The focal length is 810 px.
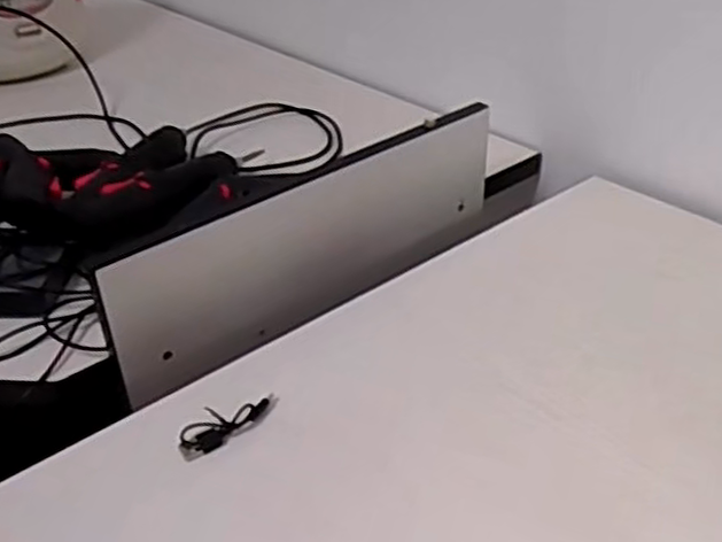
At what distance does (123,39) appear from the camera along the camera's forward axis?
1234 mm

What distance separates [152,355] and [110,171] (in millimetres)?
250

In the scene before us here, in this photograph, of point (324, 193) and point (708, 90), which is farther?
point (708, 90)

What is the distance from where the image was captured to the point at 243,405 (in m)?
0.54

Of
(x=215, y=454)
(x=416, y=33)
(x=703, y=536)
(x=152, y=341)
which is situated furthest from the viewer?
(x=416, y=33)

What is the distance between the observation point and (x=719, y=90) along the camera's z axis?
0.76 meters

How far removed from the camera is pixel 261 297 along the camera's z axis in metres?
0.66

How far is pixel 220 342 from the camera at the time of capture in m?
0.65

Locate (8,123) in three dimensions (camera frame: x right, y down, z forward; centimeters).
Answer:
(-40.6, -17.0, 92.0)

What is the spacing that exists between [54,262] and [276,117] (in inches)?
15.05

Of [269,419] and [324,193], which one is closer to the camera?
[269,419]

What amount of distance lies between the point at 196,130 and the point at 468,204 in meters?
0.32

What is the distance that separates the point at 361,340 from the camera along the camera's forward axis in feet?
2.00

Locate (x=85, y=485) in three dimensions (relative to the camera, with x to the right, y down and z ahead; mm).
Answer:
(-183, 142, 533)

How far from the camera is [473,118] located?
0.75 metres

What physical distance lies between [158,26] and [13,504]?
37.94 inches

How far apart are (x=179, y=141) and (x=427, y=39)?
447 millimetres

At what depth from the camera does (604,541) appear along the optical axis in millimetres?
449

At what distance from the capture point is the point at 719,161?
0.77 metres

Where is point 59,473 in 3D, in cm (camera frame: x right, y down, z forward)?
(-19.8, 13.3, 52.5)

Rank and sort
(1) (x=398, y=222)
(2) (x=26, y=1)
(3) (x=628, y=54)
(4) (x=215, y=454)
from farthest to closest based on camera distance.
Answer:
(2) (x=26, y=1)
(3) (x=628, y=54)
(1) (x=398, y=222)
(4) (x=215, y=454)

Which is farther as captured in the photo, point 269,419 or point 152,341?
point 152,341

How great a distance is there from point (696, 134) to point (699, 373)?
1.123 feet
